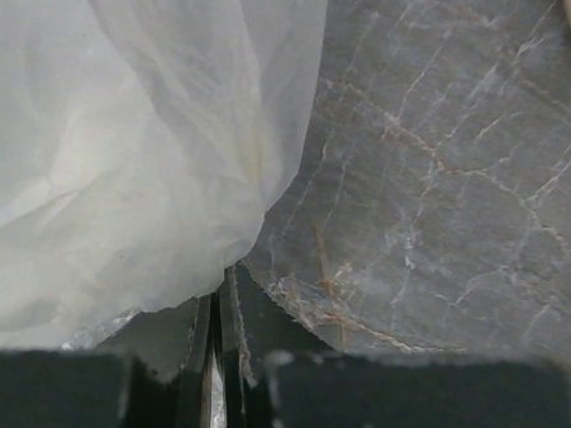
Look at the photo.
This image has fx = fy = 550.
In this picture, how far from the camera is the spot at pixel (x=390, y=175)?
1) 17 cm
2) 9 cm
1)

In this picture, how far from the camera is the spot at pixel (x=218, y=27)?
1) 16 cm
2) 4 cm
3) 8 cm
1)

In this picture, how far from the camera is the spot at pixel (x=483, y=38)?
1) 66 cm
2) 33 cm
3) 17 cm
3)

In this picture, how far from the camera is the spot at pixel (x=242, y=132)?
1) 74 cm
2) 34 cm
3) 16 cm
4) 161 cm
3)

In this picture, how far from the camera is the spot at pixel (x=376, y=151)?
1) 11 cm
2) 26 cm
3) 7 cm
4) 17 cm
4)

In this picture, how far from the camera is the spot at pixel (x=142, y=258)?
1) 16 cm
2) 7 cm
1)

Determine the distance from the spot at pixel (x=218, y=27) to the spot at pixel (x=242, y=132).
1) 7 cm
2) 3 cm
2)

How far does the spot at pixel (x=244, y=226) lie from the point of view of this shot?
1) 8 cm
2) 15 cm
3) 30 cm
2)

